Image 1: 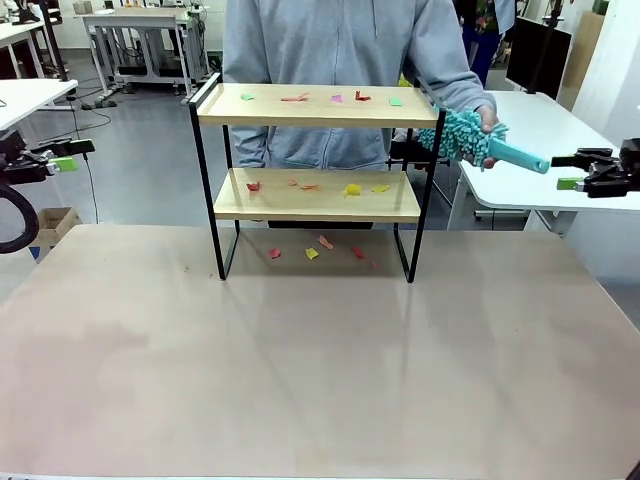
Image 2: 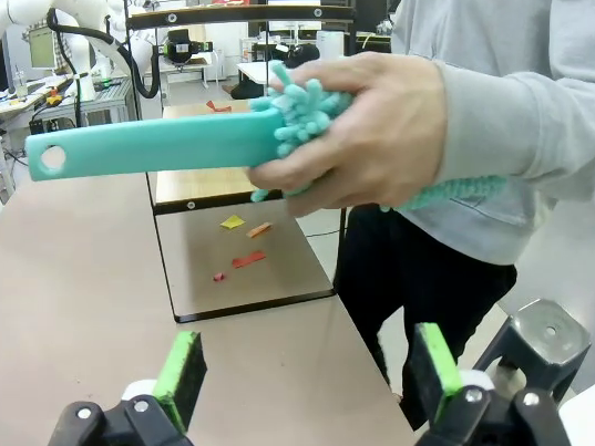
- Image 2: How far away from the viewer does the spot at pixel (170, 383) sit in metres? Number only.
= 0.105
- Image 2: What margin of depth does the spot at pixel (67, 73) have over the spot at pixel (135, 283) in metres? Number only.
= 2.294
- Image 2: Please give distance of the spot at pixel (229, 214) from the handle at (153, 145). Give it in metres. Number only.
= 0.469
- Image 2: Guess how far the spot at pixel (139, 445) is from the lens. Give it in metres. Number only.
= 0.086
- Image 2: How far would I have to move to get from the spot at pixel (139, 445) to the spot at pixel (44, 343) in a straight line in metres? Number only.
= 0.430
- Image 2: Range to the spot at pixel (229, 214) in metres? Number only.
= 0.687
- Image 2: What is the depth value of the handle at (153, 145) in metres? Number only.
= 0.221
